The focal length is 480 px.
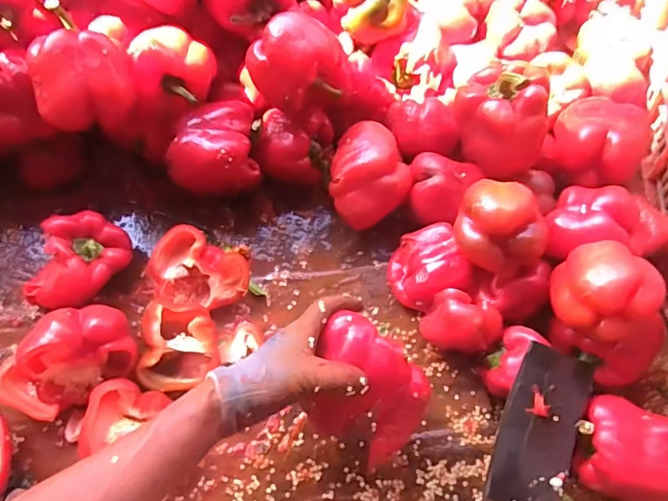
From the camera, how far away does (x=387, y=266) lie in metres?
0.57

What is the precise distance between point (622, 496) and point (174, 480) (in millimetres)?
412

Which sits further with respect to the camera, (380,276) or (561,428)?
(380,276)

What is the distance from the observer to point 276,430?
50.4 centimetres

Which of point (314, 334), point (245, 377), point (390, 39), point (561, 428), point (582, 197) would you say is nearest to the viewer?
point (245, 377)

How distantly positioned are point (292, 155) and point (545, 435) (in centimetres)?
38.9

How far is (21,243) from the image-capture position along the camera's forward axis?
57.1cm

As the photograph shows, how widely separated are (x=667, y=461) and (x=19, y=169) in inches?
30.26

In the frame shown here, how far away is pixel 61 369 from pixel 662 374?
65.4 cm

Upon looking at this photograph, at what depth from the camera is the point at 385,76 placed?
0.63 m

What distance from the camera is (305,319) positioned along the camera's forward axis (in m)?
0.42

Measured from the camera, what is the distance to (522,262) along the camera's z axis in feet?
1.62

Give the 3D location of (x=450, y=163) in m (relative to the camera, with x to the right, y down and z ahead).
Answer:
(0.129, -0.097, 0.540)

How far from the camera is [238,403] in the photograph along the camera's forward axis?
35.8 cm

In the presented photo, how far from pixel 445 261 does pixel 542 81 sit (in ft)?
0.68

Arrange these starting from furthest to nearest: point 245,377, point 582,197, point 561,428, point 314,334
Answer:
point 582,197
point 561,428
point 314,334
point 245,377

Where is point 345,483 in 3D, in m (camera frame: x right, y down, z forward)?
(0.012, 0.240, 0.488)

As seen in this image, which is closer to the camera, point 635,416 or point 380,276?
point 635,416

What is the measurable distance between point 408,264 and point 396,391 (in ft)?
0.55

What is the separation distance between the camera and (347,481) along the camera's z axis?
0.49 metres

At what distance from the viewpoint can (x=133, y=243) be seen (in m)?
0.58

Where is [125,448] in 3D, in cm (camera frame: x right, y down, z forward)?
(-14.1, 13.4, 31.9)

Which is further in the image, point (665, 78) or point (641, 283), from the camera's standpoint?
point (665, 78)
